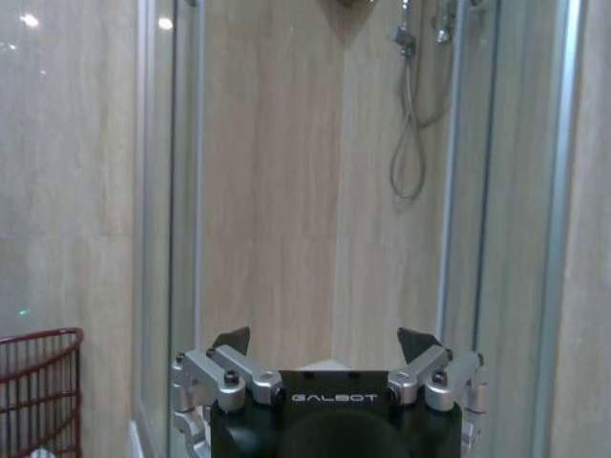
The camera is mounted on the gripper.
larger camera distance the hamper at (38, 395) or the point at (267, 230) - The point at (267, 230).
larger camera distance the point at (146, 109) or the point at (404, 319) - The point at (404, 319).
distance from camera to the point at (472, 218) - 961 mm.
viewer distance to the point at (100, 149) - 917 mm.
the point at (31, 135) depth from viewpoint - 830 mm.
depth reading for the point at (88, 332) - 925 mm.
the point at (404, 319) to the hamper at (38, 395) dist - 1135 mm.
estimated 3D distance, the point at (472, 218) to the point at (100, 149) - 1132 mm.
